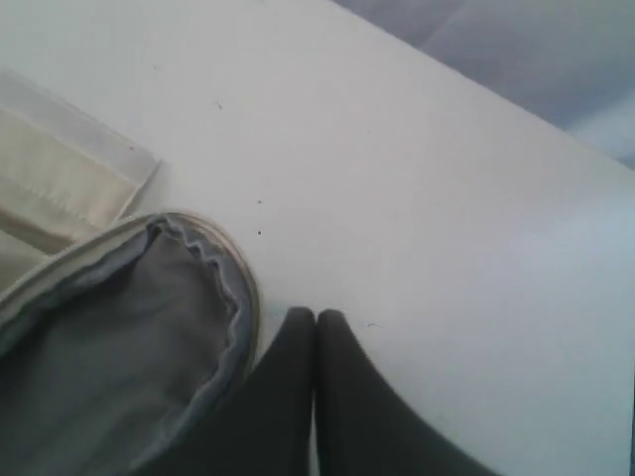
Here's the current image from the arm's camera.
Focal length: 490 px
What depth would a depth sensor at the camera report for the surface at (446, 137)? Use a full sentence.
The estimated depth of the surface at (446, 137) from the camera is 16.8 in.
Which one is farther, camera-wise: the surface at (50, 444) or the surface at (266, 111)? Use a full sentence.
Looking at the surface at (50, 444) and the surface at (266, 111), the one further back is the surface at (266, 111).
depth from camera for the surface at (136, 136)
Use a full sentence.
The surface at (136, 136) sits 13.1 in from the camera.
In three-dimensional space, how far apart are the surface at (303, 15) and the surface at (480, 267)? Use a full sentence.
The actual distance between the surface at (303, 15) and the surface at (480, 267) is close to 10.0 in.
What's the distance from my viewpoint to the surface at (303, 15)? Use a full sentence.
The distance between the lens and the surface at (303, 15) is 15.9 in.
